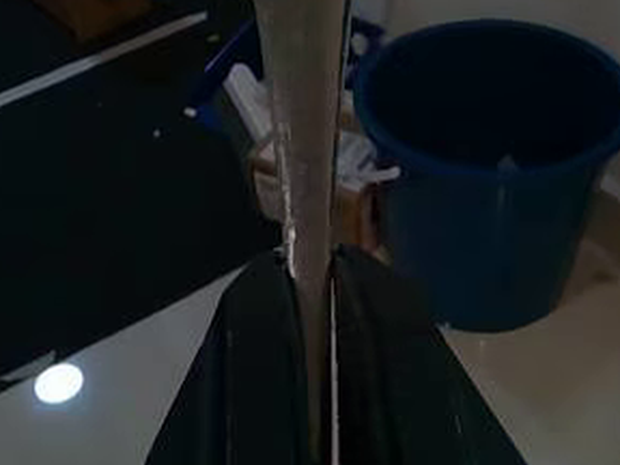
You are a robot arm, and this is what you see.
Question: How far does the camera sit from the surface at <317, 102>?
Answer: 11.1 centimetres or so.

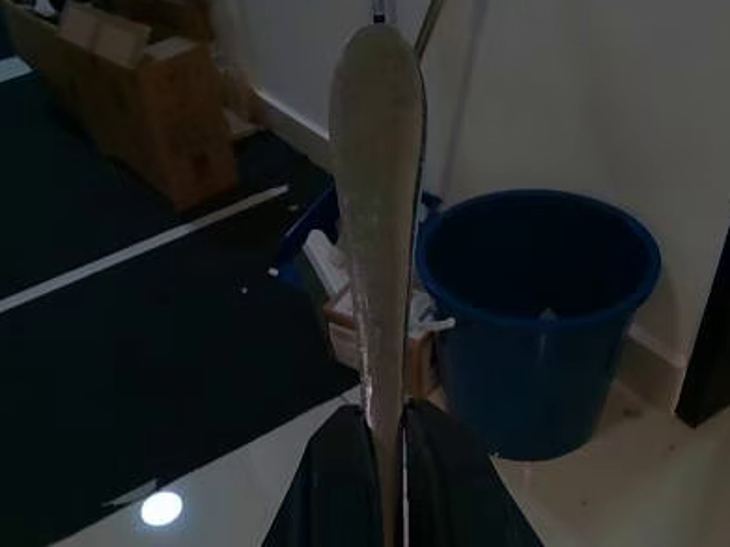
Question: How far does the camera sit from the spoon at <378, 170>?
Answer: 11.7 centimetres or so.

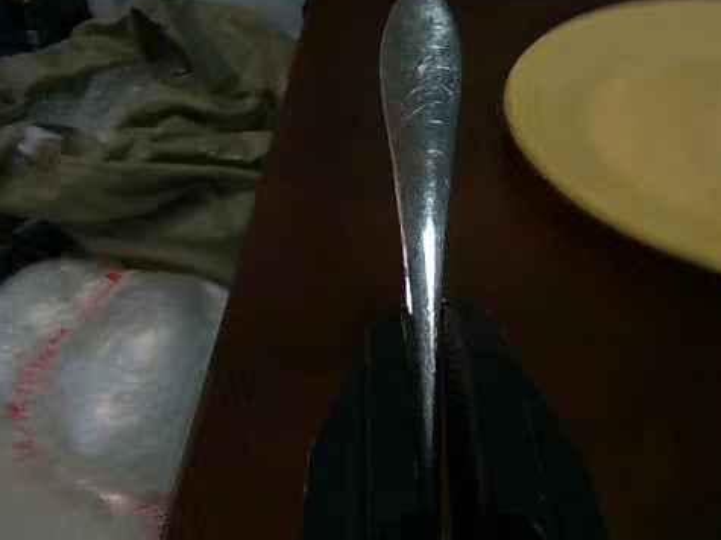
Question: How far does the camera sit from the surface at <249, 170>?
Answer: 76.0 centimetres or so.

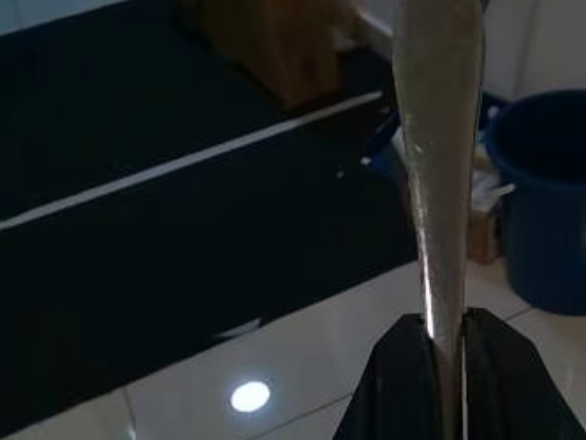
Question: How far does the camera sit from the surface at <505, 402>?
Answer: 8.0 centimetres or so.

